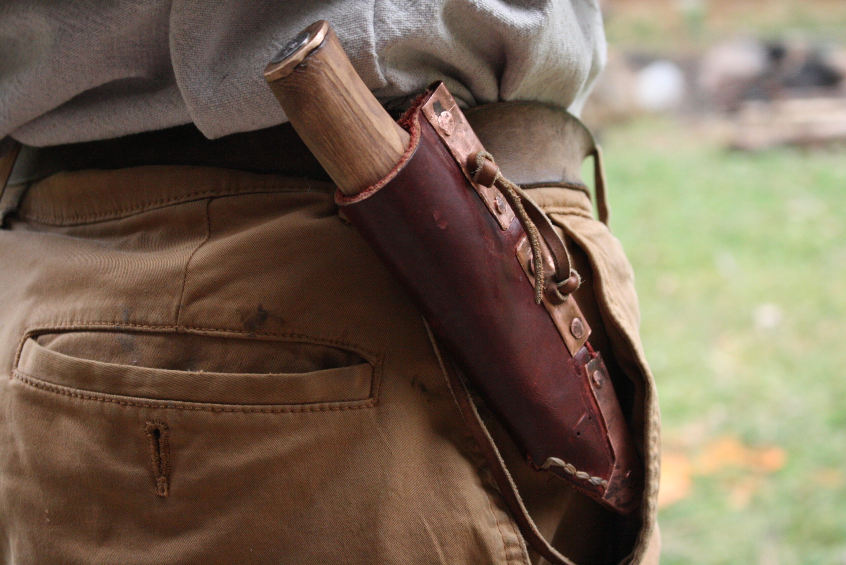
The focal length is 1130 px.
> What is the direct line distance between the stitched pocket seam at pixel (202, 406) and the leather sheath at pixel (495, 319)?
roughly 11.4 cm
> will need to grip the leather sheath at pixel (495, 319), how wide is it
roughly 5.1 cm
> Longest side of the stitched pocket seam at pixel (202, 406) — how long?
roughly 13.7 cm
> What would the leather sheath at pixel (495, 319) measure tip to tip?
roughly 17.0 cm
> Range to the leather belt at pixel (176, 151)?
roughly 45.7 cm
